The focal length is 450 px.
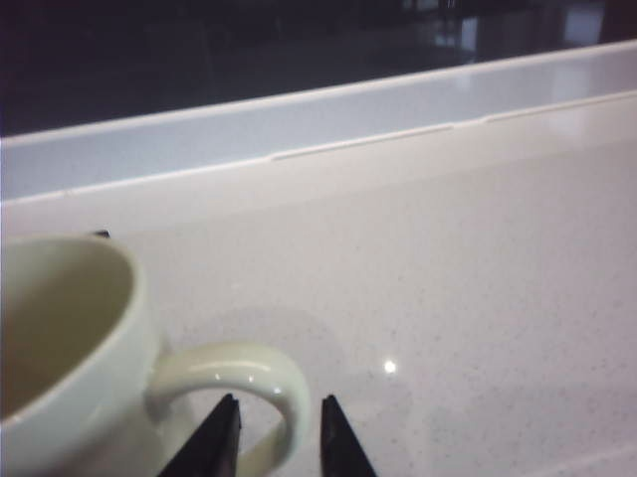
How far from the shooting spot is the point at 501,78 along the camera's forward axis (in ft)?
1.54

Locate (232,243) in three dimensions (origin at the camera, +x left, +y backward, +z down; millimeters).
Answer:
(65, -318, 5)

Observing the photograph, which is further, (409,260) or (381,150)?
(381,150)

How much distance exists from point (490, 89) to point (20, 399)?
1.541ft

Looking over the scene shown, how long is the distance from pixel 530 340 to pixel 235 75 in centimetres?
35.1

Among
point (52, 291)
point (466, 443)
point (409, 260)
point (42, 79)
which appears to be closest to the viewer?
point (52, 291)

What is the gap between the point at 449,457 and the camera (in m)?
0.17

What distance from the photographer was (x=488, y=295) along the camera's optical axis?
24.3 centimetres

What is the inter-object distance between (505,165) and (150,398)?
353 mm

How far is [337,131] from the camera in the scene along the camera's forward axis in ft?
1.50

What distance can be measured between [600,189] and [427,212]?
12.8 cm

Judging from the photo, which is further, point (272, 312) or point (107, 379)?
point (272, 312)

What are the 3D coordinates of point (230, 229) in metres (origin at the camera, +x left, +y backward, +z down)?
(0.070, -0.337, -0.006)

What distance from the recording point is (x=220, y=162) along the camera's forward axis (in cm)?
44.8

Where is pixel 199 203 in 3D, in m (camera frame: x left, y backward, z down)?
(0.106, -0.384, -0.029)

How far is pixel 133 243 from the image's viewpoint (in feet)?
1.09

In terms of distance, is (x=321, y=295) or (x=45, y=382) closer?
(x=45, y=382)

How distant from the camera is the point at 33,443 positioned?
87 mm

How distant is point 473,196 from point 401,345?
0.17 m

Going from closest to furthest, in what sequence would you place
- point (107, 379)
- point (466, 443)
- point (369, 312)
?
point (107, 379) < point (466, 443) < point (369, 312)

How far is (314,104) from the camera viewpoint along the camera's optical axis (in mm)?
442

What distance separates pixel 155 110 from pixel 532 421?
40.1 cm

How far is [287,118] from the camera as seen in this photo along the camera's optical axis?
442 mm
